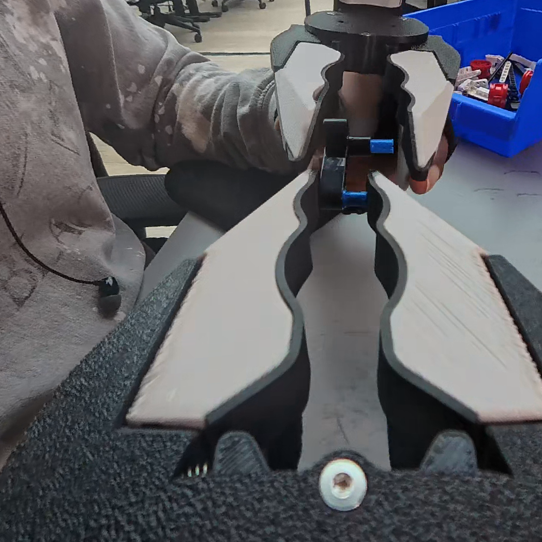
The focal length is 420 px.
Depth estimate for point (41, 337), please. Use centimeters. Return JSON.
=> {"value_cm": 26.2}
In this picture, how far from the camera is the small black lego connector @ (332, 161)? Use centimeters. Return JSON.
=> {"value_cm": 13.5}
What's the distance from my viewpoint to point (228, 11)? Use centimeters. Return JSON.
=> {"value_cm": 404.1}
Need depth of point (106, 217) from the camera. Use centimeters. Return JSON.
=> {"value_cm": 33.2}
What's the distance to point (433, 124) from the camera position? Use centimeters. Return JSON.
=> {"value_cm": 14.9}
